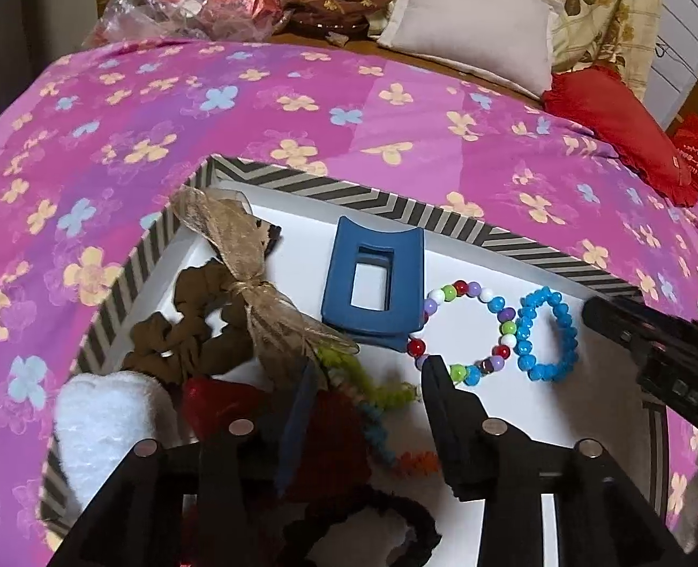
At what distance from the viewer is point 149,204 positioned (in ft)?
0.672

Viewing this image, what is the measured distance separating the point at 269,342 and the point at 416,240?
0.094 m

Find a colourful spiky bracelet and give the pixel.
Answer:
[375, 402]

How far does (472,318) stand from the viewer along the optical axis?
0.616ft

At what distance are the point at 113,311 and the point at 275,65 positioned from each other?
37.7cm

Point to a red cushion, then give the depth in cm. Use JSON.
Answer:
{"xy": [622, 118], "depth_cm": 42.2}

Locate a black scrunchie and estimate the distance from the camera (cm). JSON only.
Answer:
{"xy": [363, 551], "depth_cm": 11.4}

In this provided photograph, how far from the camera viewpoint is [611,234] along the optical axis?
0.899ft

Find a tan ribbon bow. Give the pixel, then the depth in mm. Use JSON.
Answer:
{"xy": [246, 269], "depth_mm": 146}

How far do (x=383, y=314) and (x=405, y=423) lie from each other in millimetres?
56

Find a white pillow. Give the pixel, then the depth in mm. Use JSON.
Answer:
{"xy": [471, 44], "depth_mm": 512}

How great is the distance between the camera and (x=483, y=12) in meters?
0.491

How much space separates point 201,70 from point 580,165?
51.9 cm

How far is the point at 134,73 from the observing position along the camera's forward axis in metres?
0.332

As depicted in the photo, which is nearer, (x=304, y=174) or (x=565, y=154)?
(x=304, y=174)

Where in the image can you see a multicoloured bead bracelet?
[469, 332]

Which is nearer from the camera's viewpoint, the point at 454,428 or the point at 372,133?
the point at 454,428

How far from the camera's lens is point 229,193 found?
0.159 m

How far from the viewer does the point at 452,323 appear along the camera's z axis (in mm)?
184

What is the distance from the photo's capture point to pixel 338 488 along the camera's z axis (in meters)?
0.117

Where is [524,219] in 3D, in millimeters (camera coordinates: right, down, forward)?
(152, -56, 254)

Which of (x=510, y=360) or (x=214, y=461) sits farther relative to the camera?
(x=510, y=360)

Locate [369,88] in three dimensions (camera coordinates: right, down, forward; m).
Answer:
(0.021, -0.232, 0.344)
